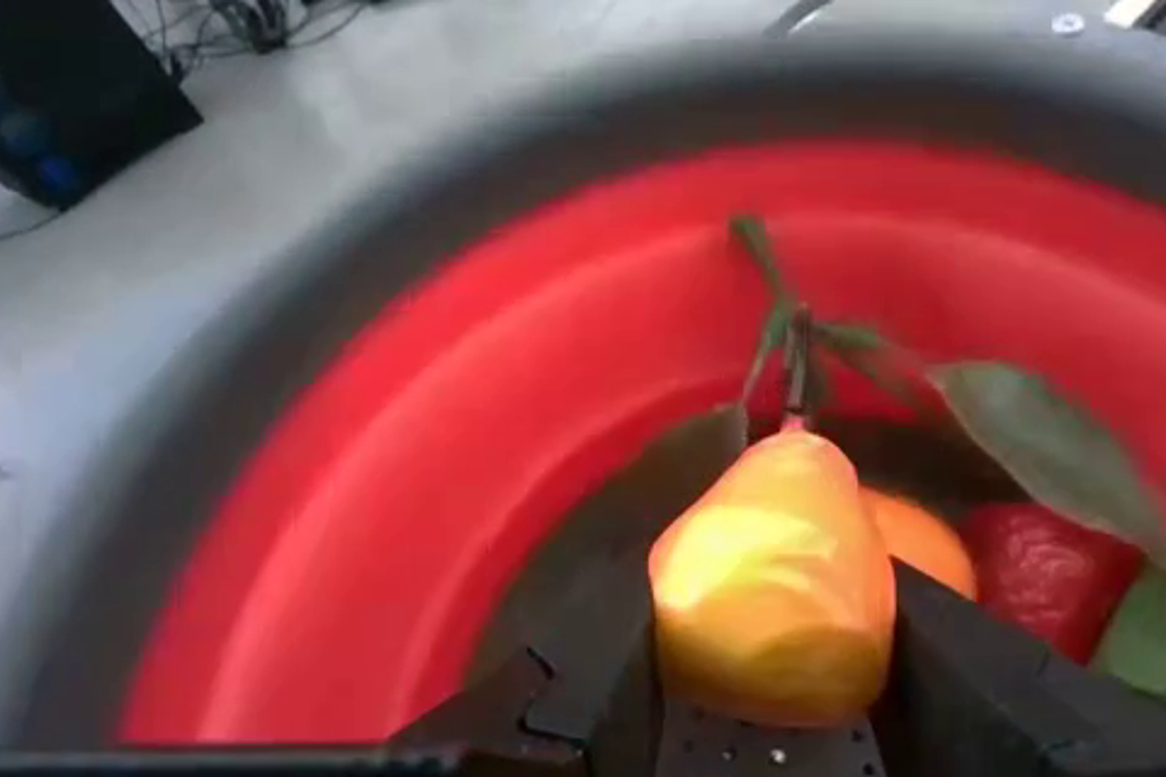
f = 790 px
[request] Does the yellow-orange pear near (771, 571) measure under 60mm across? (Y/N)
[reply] Y
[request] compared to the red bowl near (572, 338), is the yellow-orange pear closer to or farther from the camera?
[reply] closer
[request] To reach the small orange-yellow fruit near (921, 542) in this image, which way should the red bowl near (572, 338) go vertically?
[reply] down
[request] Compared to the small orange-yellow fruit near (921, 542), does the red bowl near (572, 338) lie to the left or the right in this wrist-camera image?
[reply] left
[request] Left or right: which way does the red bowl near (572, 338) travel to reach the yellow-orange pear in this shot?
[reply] right
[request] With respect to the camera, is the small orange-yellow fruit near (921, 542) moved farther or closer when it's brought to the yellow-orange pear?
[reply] closer
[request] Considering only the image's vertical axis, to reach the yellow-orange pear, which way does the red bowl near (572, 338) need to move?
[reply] down
